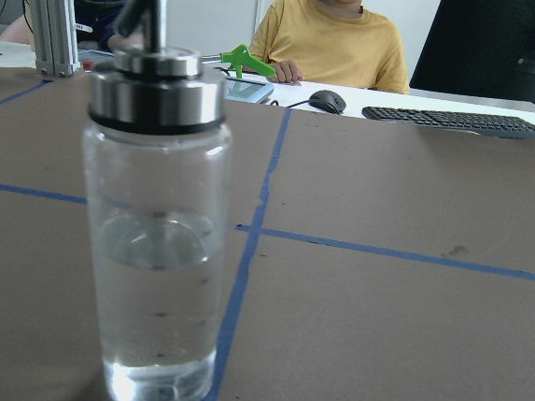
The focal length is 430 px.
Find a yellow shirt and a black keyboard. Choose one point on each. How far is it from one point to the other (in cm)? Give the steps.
Yellow shirt: pixel (334, 50), depth ≈ 145.4 cm
Black keyboard: pixel (482, 123), depth ≈ 105.5 cm
Gap in the image plane ≈ 43.2 cm
Depth gap = 145.4 − 105.5 = 39.9 cm
Total distance = √(gap in the image plane² + depth gap²) = √(43.2² + 39.9²) = 58.8 cm
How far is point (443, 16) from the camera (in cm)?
71.4
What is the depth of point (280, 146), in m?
0.57
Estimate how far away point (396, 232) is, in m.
0.41
